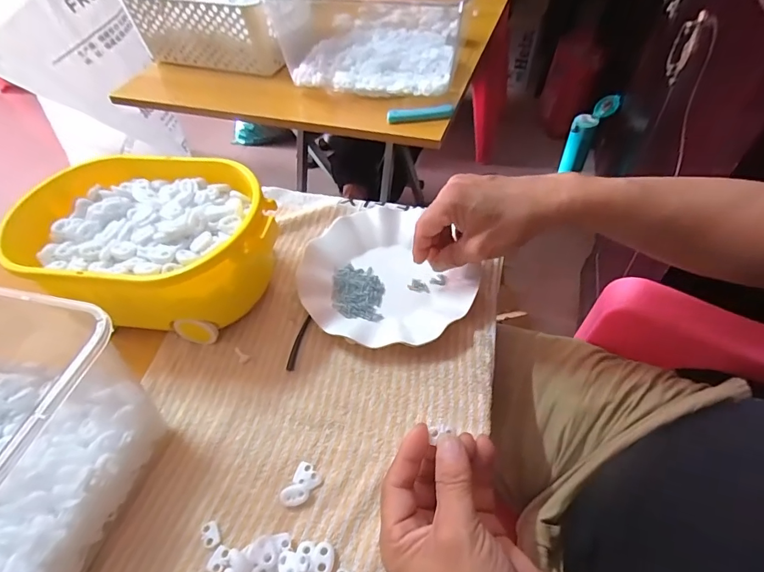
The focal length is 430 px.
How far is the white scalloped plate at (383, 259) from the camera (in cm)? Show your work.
Edges: (297, 276), (481, 276)
Actual span ≈ 18.9 cm
Span in pixels = 481 − 297 = 184 px
Distance = focal length × actual span ÷ span in pixels = 430 × 18.9 ÷ 184 = 44.2 cm
